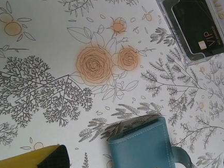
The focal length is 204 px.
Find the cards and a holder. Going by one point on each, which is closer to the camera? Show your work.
Cards: pixel (198, 24), depth ≈ 26.2 cm
Holder: pixel (143, 165), depth ≈ 21.5 cm
Depths: 21.5 < 26.2
Closer: holder
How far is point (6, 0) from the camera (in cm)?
17.0
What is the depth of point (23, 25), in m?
0.18
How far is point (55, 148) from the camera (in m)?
0.08
